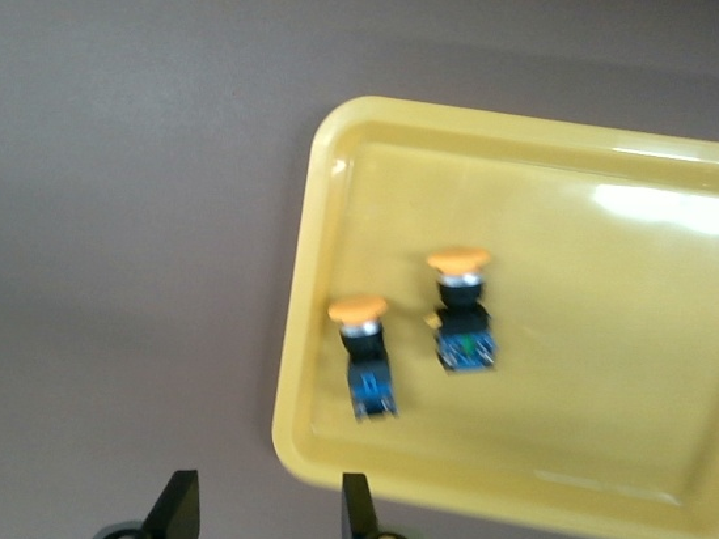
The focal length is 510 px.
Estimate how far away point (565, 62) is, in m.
0.313
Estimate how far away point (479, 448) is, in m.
0.378
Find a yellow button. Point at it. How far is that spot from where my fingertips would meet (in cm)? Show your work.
Where the fingertips would meet: pixel (272, 500), depth ≈ 16.4 cm
Yellow button: pixel (356, 310), depth ≈ 33.7 cm
Ahead = object depth − fingertip depth = 33.7 − 16.4 = 17.3 cm
Right of the fingertips ≈ 4.5 cm
Down from the fingertips ≈ -6.3 cm
Straight-line distance = √(ahead² + right² + down²) = √(17.3² + 4.5² + (-6.3)²) = 19.0 cm
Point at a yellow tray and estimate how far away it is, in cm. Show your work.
Location: (588, 437)
Opposite edges: (493, 517), (547, 120)
Apparent size = √((547 − 493)² + (517 − 120)²) = 401 px
True size ≈ 26.9 cm
Depth = focal length × true size / apparent size = 510 × 26.9 / 401 = 34.2 cm
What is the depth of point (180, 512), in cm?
13.9
